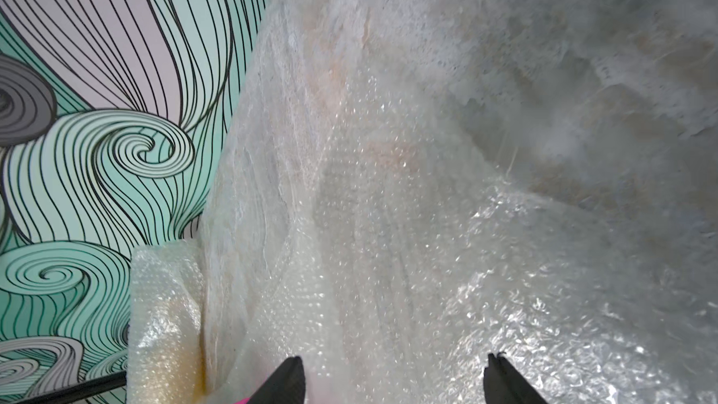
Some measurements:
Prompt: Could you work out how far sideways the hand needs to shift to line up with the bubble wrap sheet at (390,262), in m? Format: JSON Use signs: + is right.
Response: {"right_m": 0.001}

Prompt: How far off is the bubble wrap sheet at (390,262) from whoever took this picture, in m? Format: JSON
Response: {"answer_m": 0.200}

